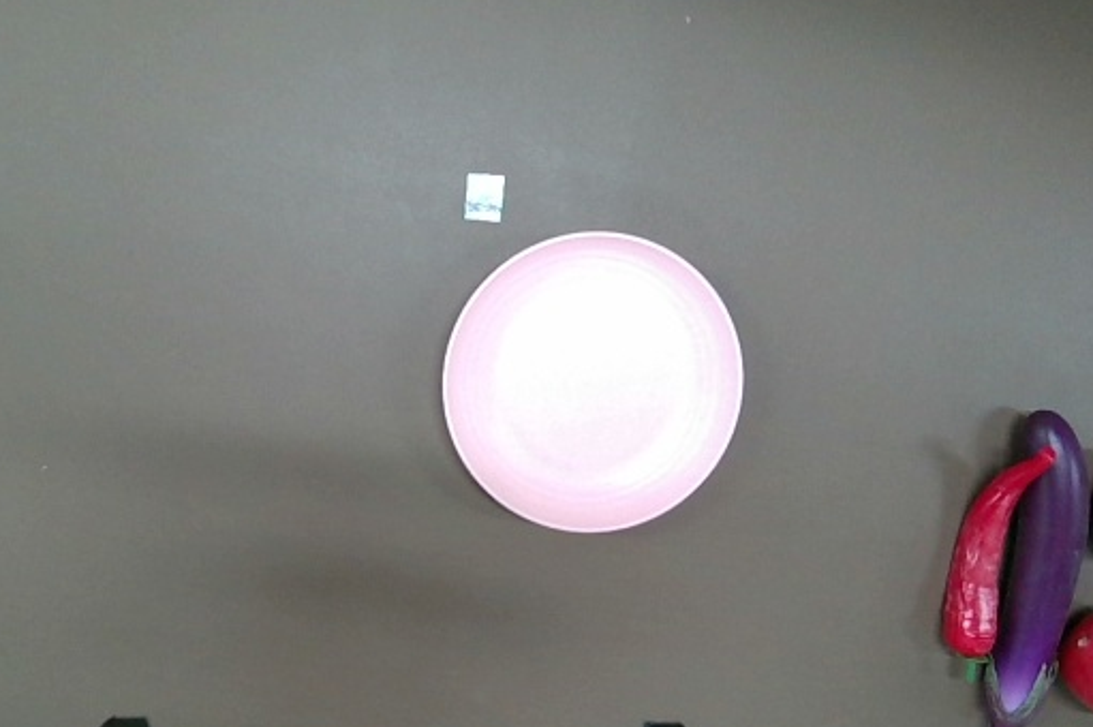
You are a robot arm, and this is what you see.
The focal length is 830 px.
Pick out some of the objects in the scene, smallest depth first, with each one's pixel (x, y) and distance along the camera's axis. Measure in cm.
1. small white sticker: [484, 199]; 54.8 cm
2. pink plate: [593, 381]; 56.2 cm
3. red chili pepper: [972, 589]; 57.9 cm

